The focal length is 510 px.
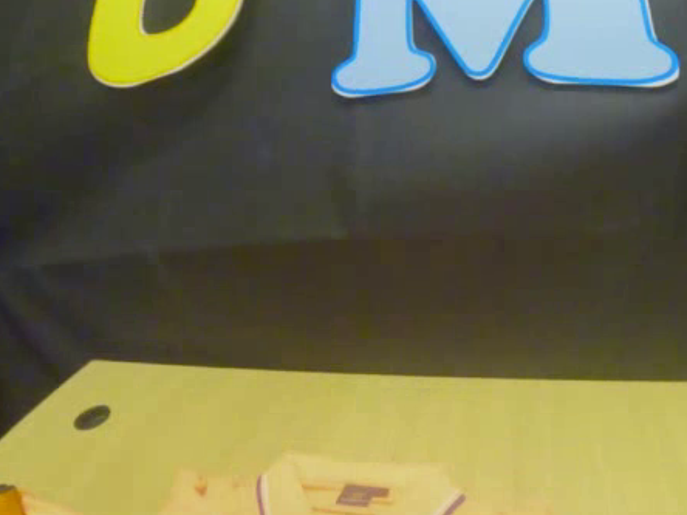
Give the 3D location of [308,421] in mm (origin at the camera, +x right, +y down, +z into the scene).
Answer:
(-42, 189, 491)

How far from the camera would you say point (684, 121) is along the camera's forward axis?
0.39 meters

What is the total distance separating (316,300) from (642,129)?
16.36 inches

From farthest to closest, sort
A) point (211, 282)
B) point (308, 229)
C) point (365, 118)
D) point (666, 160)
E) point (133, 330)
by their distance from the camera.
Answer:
point (133, 330) > point (211, 282) > point (308, 229) > point (365, 118) > point (666, 160)

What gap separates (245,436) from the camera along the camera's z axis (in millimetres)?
480

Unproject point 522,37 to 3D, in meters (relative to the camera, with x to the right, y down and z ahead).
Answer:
(0.156, -0.263, 0.435)

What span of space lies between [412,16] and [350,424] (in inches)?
19.19

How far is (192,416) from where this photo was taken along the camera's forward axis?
53.1 cm

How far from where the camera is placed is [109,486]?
1.375 ft

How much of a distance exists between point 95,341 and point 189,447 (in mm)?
375

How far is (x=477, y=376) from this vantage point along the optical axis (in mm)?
538

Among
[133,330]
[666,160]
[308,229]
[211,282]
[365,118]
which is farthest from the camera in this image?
[133,330]

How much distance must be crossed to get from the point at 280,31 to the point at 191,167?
211 millimetres

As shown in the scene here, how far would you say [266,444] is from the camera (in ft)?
1.52

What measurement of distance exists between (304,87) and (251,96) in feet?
0.22

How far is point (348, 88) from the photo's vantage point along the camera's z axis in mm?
509

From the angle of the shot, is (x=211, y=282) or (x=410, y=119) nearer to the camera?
(x=410, y=119)

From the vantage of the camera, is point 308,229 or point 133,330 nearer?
point 308,229

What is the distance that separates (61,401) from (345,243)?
48.6 cm

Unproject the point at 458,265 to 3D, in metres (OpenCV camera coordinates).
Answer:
(0.121, 0.008, 0.515)

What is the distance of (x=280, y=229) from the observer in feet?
1.88

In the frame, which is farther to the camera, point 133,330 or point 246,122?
point 133,330

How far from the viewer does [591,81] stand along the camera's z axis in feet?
1.38
